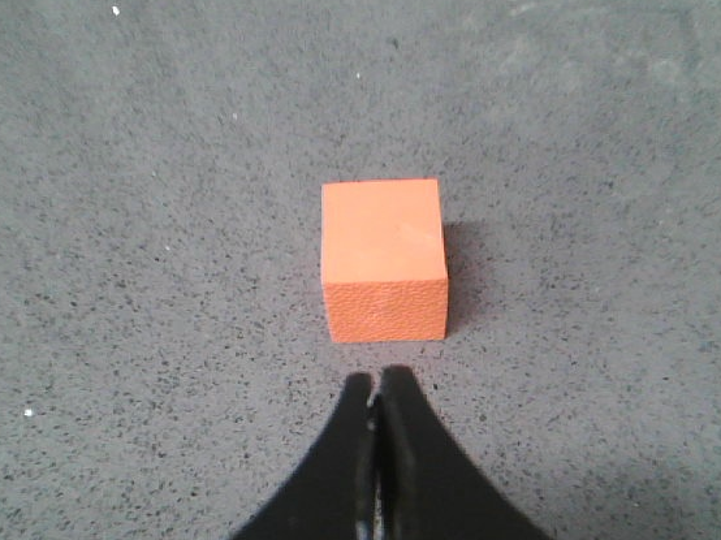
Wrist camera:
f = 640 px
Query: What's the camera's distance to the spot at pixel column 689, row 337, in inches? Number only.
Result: 13
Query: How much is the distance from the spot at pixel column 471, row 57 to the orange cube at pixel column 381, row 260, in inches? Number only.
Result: 10
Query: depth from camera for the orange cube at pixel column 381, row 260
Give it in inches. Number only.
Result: 12
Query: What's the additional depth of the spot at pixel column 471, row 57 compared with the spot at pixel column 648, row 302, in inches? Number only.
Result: 5
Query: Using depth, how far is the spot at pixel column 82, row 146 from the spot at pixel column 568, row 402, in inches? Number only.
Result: 14
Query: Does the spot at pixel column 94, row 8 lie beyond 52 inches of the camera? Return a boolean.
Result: false
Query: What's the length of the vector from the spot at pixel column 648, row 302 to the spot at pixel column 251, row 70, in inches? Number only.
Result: 13
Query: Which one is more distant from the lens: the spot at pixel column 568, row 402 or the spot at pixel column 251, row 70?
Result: spot at pixel column 251, row 70
